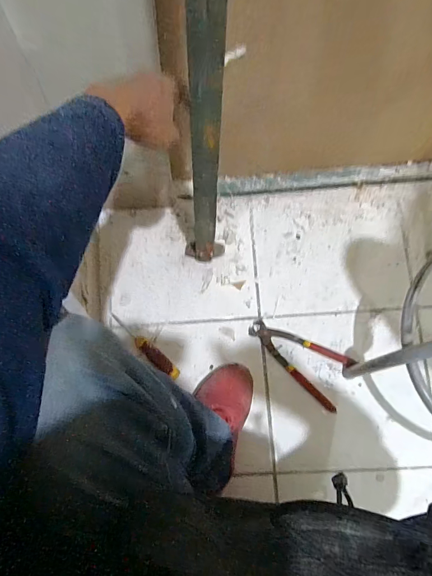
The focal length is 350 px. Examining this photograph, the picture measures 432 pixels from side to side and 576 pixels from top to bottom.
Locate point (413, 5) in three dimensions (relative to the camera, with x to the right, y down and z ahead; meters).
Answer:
(0.251, -0.351, 0.594)

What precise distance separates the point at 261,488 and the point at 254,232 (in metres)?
0.511

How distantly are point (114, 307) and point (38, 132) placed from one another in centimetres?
46.8

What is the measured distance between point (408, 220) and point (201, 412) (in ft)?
2.067

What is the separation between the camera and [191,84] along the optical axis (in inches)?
16.88

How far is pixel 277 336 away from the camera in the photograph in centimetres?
69.6

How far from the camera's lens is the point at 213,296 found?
2.388 ft

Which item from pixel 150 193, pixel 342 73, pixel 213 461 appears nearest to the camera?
pixel 213 461

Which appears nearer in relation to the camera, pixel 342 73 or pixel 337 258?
pixel 342 73

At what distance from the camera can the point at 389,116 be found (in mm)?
755

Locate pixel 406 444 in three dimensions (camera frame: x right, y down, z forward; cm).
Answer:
(34.9, 29.5, 63.3)

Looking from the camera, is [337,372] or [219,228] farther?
[219,228]

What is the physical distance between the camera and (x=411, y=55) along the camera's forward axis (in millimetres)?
655

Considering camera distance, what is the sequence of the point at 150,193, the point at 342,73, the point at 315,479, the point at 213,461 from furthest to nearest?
the point at 150,193 > the point at 342,73 > the point at 315,479 > the point at 213,461

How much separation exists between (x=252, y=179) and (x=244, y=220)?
84 mm

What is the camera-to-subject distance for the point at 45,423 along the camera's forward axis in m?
0.178

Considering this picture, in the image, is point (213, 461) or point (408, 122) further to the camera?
point (408, 122)

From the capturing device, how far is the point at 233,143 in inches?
29.00

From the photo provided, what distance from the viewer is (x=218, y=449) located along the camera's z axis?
17.67 inches

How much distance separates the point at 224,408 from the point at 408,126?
0.623 metres

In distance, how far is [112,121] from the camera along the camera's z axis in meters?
0.345

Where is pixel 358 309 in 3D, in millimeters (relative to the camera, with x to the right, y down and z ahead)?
(277, 56, 737)

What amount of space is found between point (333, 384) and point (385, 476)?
19.1 centimetres
